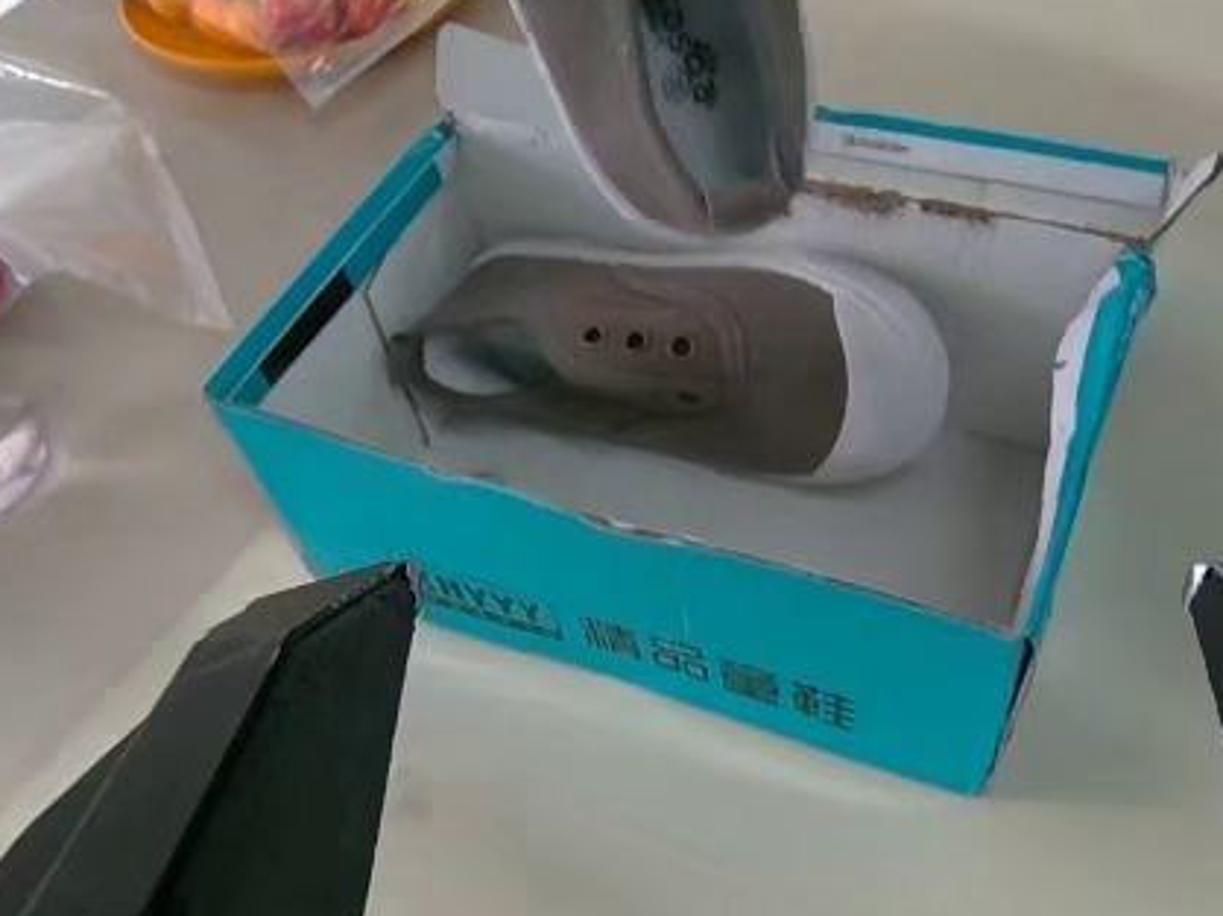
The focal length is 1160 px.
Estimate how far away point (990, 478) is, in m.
0.341
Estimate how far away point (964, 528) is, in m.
0.334
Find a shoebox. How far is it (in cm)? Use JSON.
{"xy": [867, 621], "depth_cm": 24.8}
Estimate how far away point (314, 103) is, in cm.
50.2
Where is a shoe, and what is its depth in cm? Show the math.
Pixel: (756, 364)
Edge pixels: (432, 315), (945, 388)
Apparent span = sqrt((945 - 432)^2 + (388 - 315)^2) = 518 px
Real span: about 14.7 cm
Depth = focal length * real span / apparent span = 1160 * 14.7 / 518 = 32.9 cm
